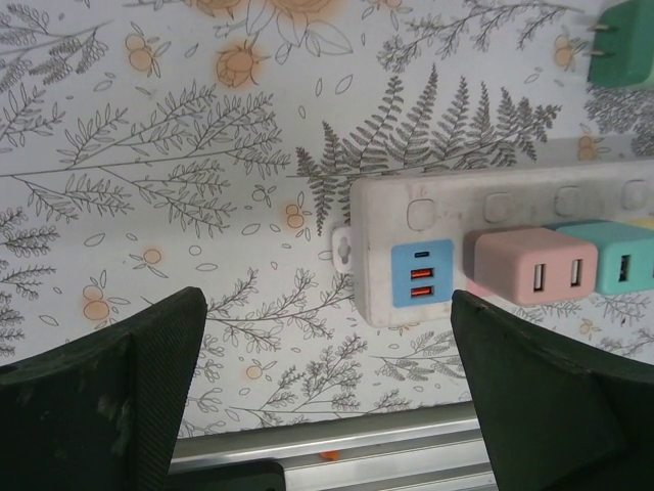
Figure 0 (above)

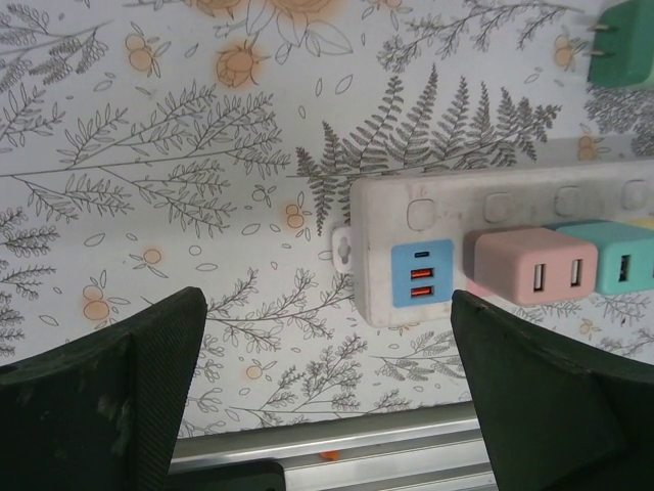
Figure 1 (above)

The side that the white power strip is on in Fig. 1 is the right.
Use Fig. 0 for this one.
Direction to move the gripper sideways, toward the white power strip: right.
